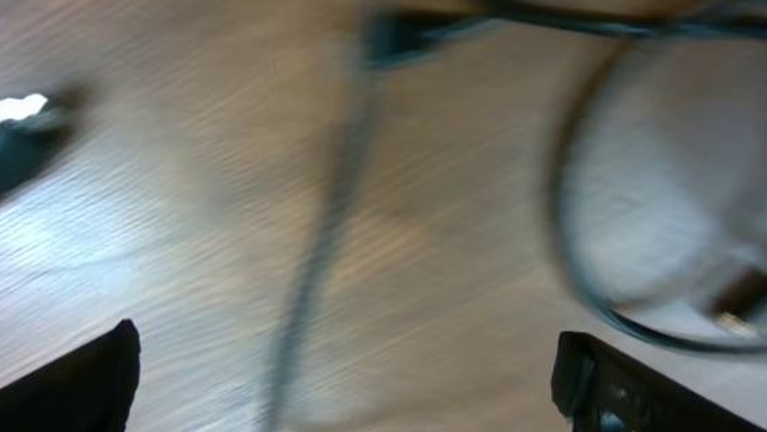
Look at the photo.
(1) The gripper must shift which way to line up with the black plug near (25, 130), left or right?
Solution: My answer: left.
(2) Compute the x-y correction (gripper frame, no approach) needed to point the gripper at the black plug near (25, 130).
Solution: Move 4.3 in left and 1.1 in up.
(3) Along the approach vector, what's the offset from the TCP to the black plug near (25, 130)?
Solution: About 2.7 in, forward only.
